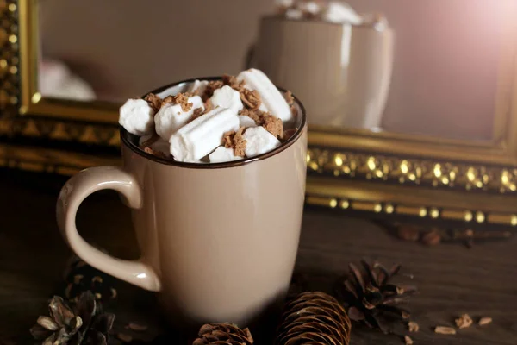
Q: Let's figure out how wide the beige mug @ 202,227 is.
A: approximately 0.118 metres
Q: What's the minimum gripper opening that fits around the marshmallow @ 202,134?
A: approximately 0.016 metres
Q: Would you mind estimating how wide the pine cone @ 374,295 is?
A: approximately 0.039 metres
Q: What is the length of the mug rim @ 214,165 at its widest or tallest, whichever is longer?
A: approximately 0.086 metres
